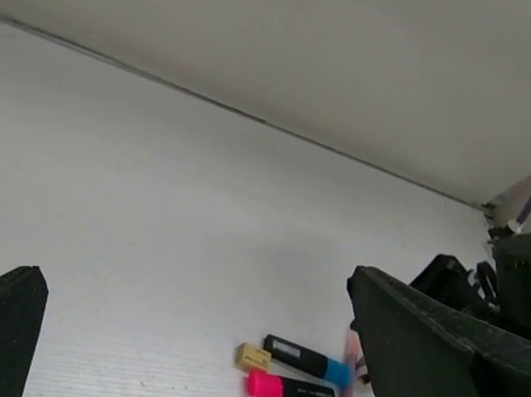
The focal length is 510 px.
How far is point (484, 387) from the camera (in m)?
0.08
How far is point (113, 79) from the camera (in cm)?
66.8
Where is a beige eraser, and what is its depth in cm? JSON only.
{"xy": [253, 357], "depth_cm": 52.0}
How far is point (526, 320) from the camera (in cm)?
36.7
